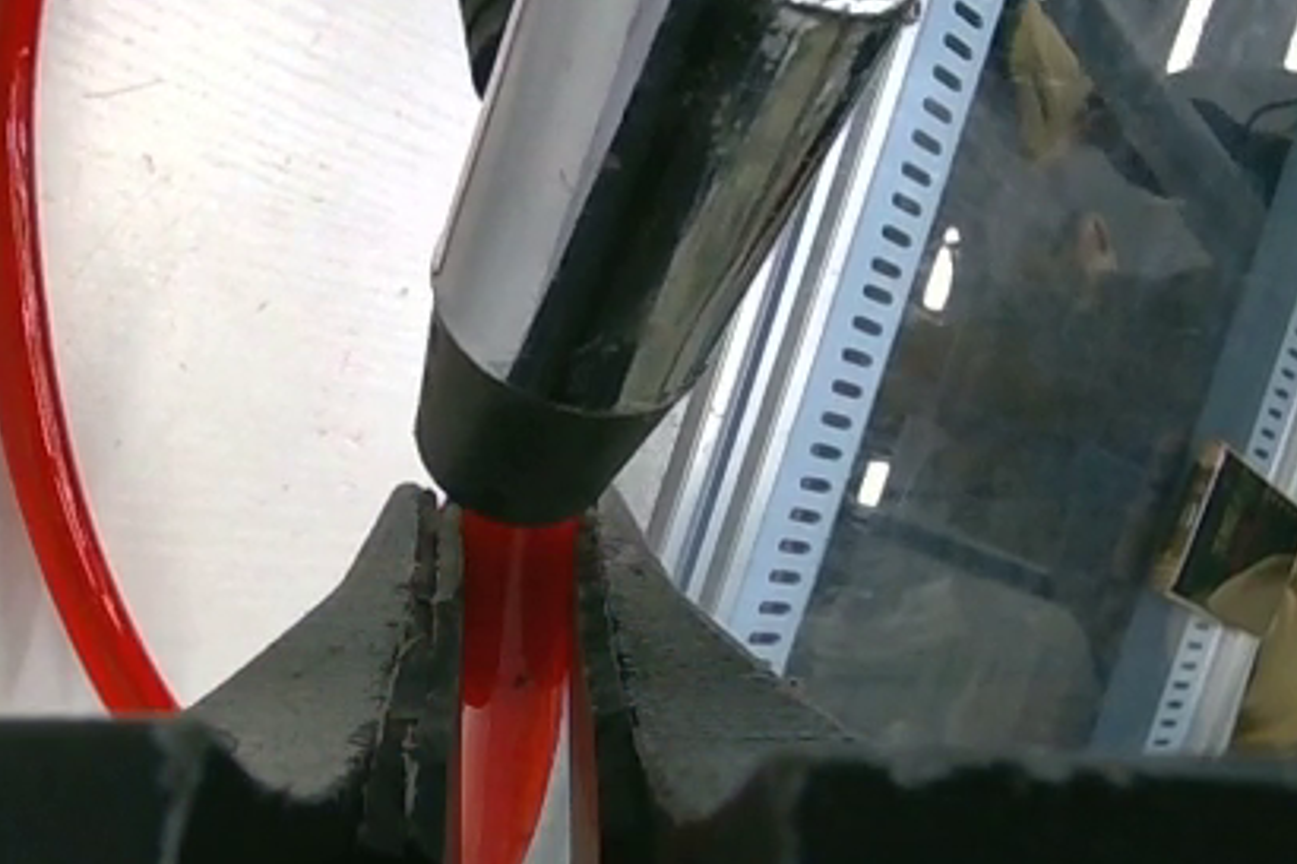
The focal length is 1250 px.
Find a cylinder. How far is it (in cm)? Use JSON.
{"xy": [688, 64], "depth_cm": 7.5}
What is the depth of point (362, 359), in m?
0.291
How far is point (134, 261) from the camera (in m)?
0.251
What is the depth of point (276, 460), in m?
0.282
